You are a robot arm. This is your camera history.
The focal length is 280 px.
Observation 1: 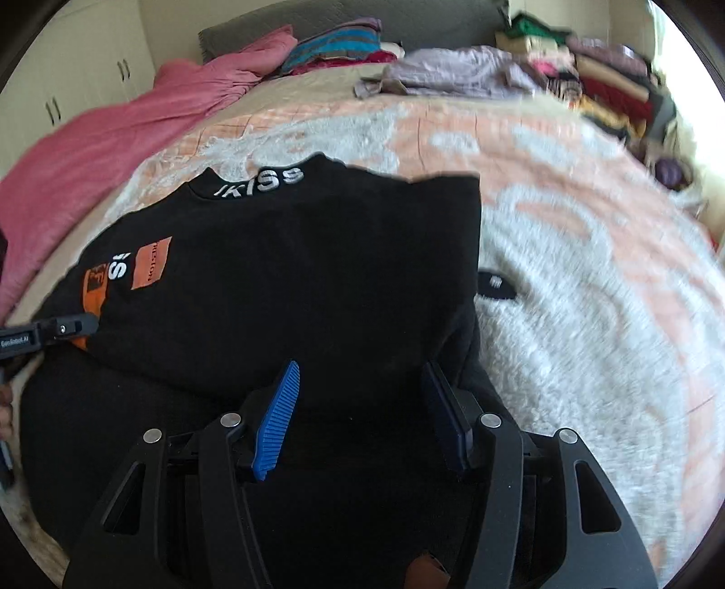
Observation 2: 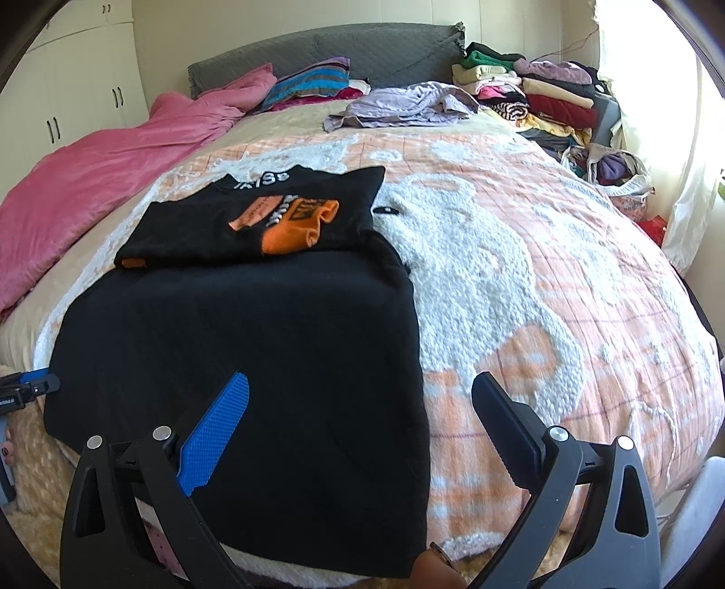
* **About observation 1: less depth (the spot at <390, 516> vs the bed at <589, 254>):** The spot at <390, 516>.
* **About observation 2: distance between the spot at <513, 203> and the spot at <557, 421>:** 11.2 in.
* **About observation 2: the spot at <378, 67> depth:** 56.7 in.
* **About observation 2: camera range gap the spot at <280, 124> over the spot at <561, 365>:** 29.9 in.
